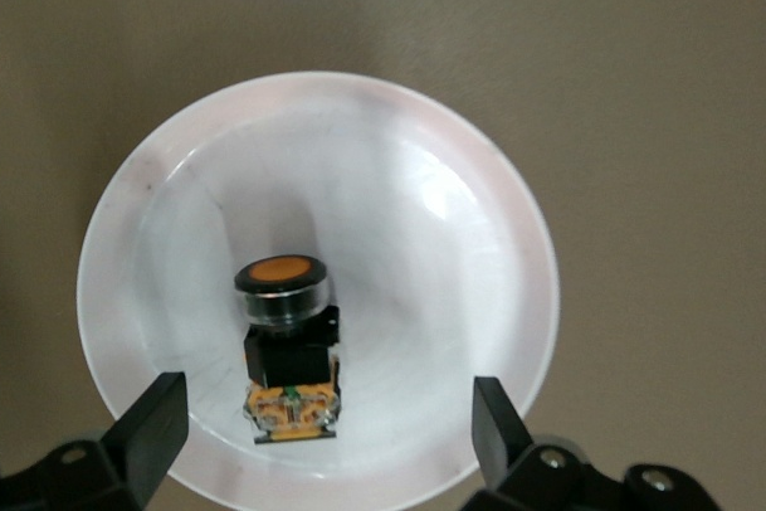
Is the gripper lined up with the plate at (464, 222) to within 3.6 cm? Answer yes or no. Answer: no
How far do I shift left or right to line up with the switch? Answer: 1.8 cm left.
Which one, up or down in the camera frame, makes the tool point straight at the switch? Answer: Should be up.
Please estimate how far the plate lies ahead of the gripper tips along its pointing axis. Answer: Looks like 3.5 cm.
